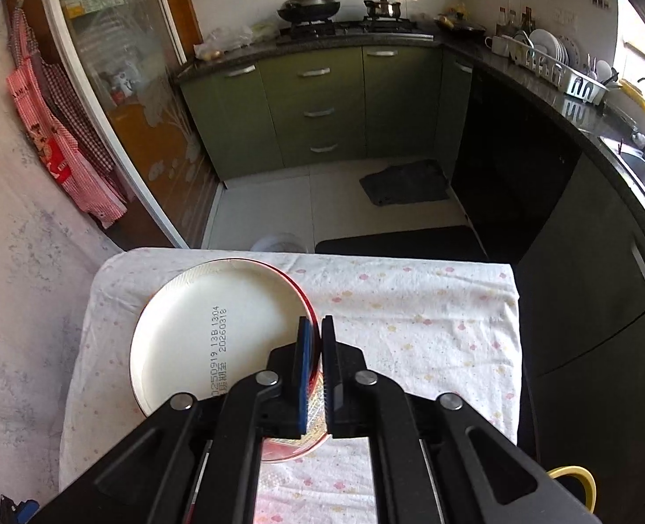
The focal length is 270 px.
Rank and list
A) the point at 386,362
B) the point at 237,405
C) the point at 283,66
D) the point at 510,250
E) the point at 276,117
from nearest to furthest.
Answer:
the point at 237,405
the point at 386,362
the point at 510,250
the point at 283,66
the point at 276,117

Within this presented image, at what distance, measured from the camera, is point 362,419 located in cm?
6.9

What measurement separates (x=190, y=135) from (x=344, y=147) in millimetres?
858

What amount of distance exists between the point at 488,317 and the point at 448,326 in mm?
55

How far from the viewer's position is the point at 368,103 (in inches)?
47.36

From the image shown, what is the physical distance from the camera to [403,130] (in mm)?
1340

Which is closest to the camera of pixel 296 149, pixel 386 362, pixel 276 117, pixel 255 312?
pixel 255 312

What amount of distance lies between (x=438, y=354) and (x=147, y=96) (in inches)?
51.20

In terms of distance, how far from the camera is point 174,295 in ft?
0.46

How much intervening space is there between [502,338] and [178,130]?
1.44 m

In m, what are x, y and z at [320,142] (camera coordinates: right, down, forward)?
(-0.008, -0.663, 1.401)

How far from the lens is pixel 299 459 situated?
0.22 meters

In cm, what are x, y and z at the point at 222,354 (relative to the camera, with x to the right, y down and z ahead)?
(-5.0, 4.7, 12.4)

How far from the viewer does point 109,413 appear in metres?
0.24

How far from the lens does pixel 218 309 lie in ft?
0.46

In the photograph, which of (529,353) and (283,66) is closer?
(529,353)

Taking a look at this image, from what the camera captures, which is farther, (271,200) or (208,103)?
(271,200)

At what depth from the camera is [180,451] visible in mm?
50

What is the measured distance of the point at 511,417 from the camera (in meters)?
0.21

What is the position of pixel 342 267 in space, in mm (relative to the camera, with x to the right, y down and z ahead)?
(23, 6, 311)

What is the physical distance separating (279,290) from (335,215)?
129.0cm

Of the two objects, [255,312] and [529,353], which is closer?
[255,312]

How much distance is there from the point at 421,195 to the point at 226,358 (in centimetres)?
148.4
